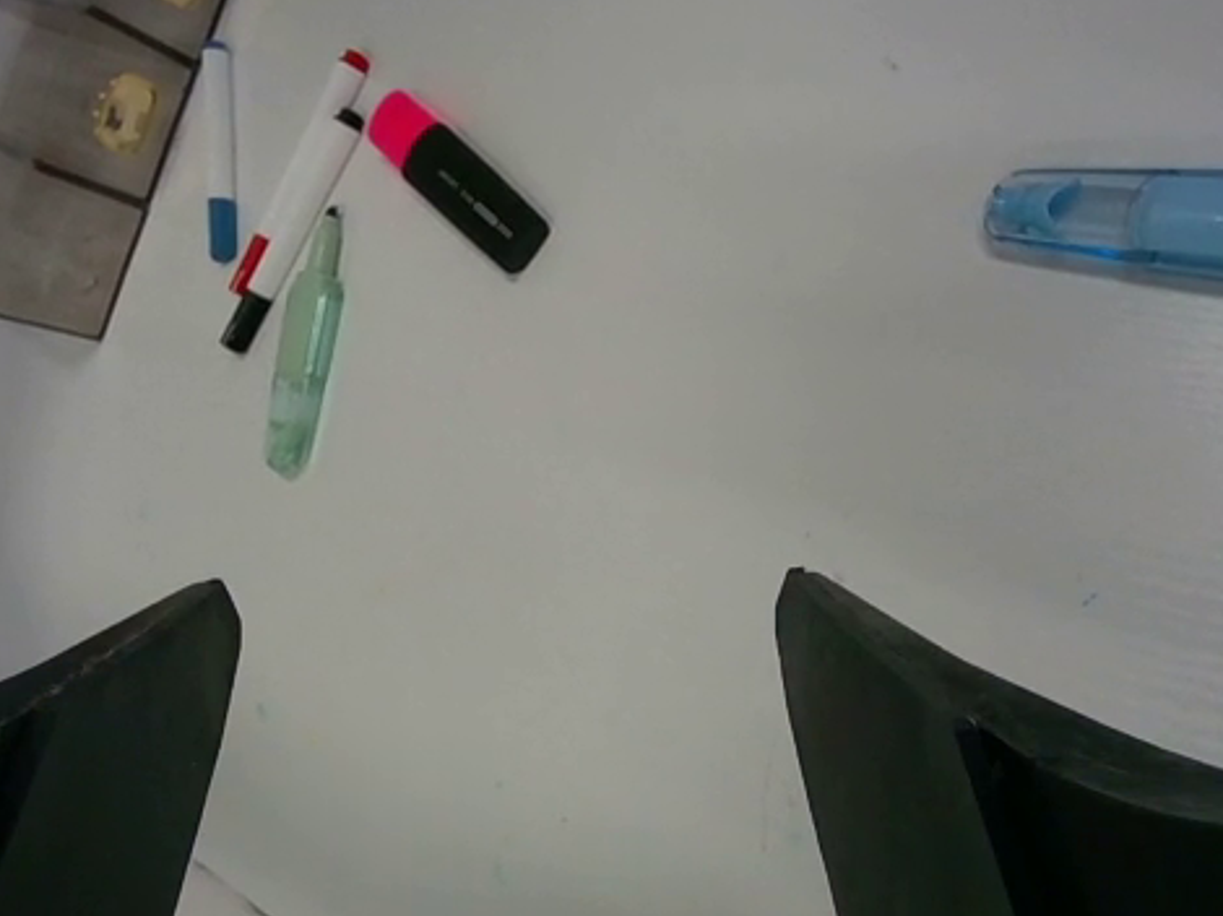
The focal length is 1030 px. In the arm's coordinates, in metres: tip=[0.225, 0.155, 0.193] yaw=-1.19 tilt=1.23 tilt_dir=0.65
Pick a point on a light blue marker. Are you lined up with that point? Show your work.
Light blue marker: pixel (1182, 230)
Where the gripper would land, going straight down: (908, 662)
Offset right in the image ≈ 0.083 m
Offset up in the image ≈ 0.095 m
Image right, in the arm's axes = (cos(yaw), sin(yaw)) = (cos(-1.19), sin(-1.19)) = (0.372, -0.928)
Image up, in the arm's axes = (-sin(yaw), cos(yaw)) = (0.928, 0.372)
Move = offset right · image right + offset up · image up = 0.083 · (0.372, -0.928) + 0.095 · (0.928, 0.372) = (0.119, -0.042) m
Goal = tip + move = (0.225, 0.155) + (0.119, -0.042) = (0.344, 0.113) m
Length of the move = √(0.119² + (-0.042)²) = 0.126 m
Lined up (within 0.02 m)? 0.126 ≥ 0.02, so no
